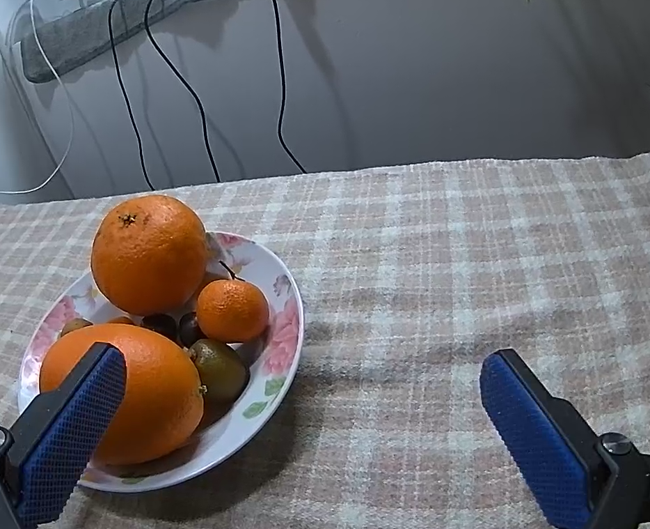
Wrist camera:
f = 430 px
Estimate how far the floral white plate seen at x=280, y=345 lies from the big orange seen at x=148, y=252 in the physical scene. Approximately 0.086 meters.
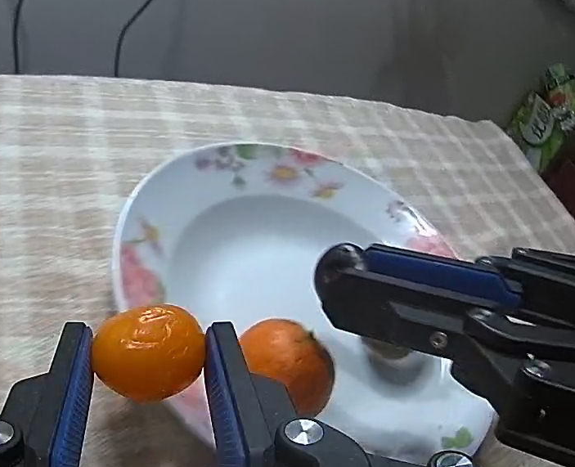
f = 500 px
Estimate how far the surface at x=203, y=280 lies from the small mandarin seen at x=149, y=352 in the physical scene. Approximately 0.104 meters.
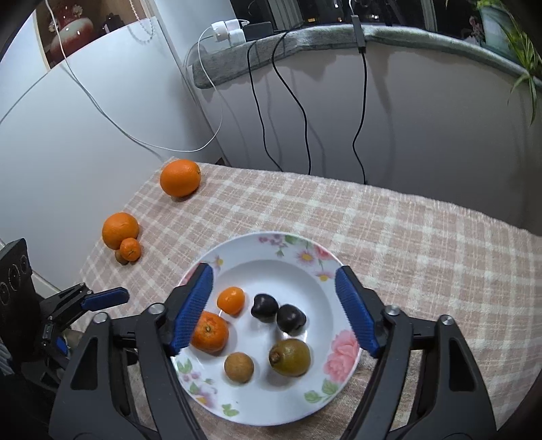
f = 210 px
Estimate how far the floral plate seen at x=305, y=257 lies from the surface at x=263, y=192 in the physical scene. Approximately 0.139 meters.
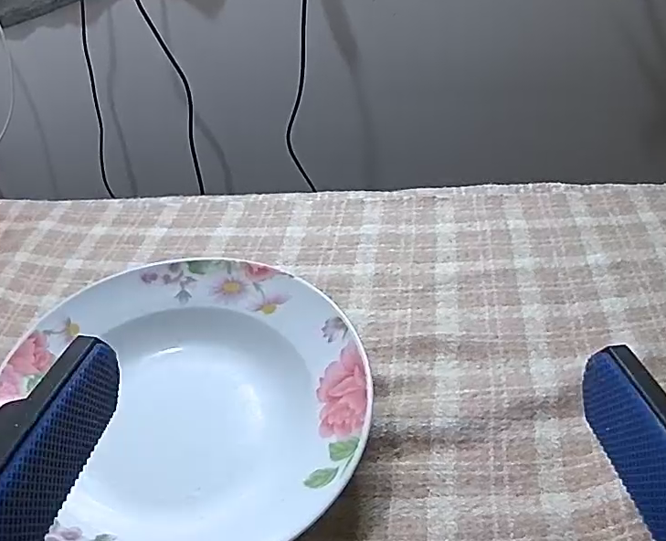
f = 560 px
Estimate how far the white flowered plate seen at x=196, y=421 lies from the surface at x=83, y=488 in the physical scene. Approximately 0.063 meters.
